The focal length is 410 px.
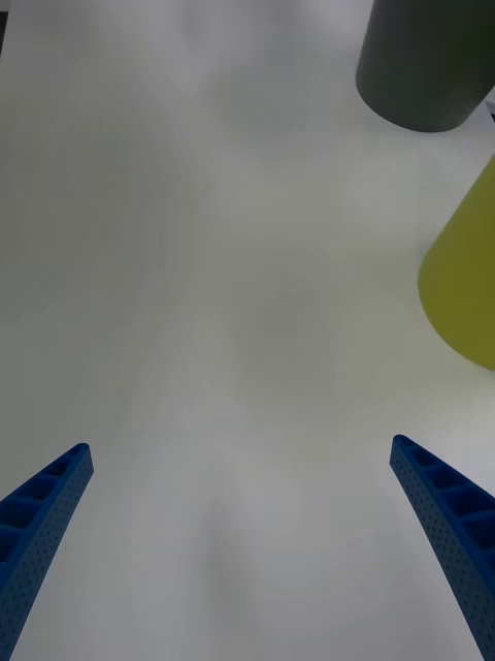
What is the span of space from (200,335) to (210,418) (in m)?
0.075

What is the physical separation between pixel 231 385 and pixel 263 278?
0.113 meters

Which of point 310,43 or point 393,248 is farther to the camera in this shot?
point 310,43

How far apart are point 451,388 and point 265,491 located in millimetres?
193

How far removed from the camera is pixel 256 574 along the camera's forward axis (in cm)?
29.3

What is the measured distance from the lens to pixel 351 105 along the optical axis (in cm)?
51.8

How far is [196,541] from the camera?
29.7 cm

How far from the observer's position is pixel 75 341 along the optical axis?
1.131 ft

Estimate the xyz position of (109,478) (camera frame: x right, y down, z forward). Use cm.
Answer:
(-10.1, 10.9, 30.5)

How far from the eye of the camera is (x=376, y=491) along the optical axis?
0.325m

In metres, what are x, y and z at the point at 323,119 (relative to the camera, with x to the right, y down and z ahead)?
(0.100, -0.268, 0.503)

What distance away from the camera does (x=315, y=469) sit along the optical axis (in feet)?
1.076

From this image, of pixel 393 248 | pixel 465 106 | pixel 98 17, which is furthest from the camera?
pixel 98 17

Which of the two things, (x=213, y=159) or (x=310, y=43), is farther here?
(x=310, y=43)

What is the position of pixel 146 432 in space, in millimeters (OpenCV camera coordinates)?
(-77, 78, 323)

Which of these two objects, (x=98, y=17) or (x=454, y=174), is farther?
(x=98, y=17)

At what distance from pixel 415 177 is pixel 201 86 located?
0.284m

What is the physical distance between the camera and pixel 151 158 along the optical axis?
44.1cm

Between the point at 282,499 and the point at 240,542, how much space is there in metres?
0.044

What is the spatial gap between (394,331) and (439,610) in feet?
0.742

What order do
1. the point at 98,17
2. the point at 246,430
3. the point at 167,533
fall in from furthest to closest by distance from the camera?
the point at 98,17
the point at 246,430
the point at 167,533

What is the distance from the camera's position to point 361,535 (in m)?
0.311

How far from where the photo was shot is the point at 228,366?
35.5 centimetres
